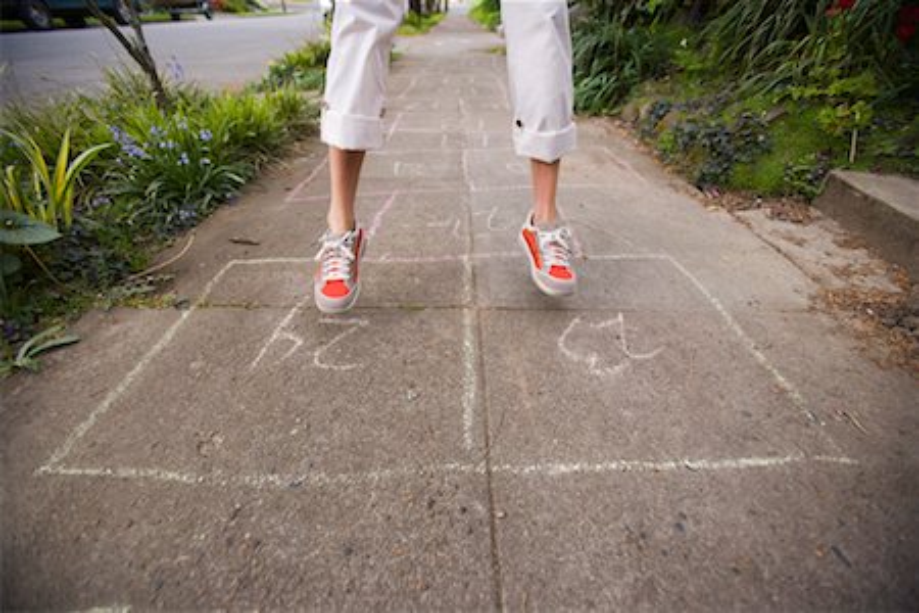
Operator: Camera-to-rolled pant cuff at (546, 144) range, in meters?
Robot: 1.27 metres
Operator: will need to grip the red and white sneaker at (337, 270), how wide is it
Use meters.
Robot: 0.09 metres
